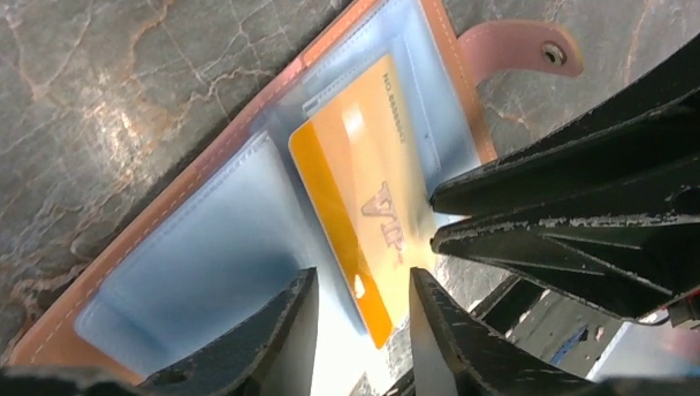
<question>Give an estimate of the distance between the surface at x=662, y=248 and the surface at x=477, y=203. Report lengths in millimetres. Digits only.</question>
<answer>63</answer>
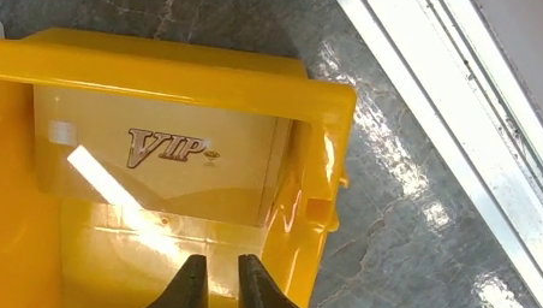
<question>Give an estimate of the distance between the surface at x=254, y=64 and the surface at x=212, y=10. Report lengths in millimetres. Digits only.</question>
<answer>28</answer>
